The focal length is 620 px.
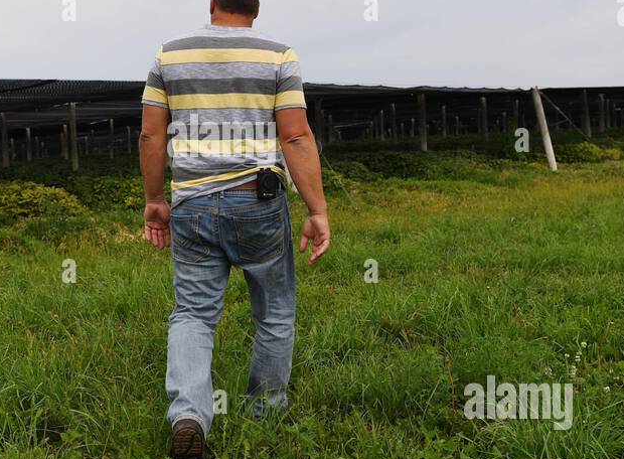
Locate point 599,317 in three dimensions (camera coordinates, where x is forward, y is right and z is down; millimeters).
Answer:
(4157, 1726, 524)

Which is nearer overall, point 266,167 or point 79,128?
point 266,167

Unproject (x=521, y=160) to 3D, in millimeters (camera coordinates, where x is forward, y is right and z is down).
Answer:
(19701, 6173, -2128)

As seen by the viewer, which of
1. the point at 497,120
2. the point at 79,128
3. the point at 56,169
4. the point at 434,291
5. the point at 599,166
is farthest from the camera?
the point at 497,120

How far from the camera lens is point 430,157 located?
18.2 m

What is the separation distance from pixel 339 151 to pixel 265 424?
17420mm

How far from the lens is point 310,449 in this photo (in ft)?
8.29

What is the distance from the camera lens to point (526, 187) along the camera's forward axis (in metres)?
14.7

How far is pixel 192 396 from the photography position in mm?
2306

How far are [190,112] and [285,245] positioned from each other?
0.68 metres

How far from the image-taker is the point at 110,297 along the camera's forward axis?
4435 mm

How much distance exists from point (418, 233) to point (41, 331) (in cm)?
468

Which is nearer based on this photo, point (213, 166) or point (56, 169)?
point (213, 166)

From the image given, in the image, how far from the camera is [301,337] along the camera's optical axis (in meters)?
3.76

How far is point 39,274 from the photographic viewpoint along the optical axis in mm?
5543

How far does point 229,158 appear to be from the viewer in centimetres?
243

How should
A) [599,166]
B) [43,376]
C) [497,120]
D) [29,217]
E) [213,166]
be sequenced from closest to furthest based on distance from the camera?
1. [213,166]
2. [43,376]
3. [29,217]
4. [599,166]
5. [497,120]

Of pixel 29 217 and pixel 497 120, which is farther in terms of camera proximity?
pixel 497 120

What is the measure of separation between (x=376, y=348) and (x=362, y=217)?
5.62 meters

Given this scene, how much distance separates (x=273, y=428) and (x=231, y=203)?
0.96 m

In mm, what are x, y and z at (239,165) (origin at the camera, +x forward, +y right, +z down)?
(2452, -296, -257)

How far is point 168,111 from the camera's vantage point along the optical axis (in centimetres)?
251

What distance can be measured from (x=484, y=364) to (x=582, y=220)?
211 inches
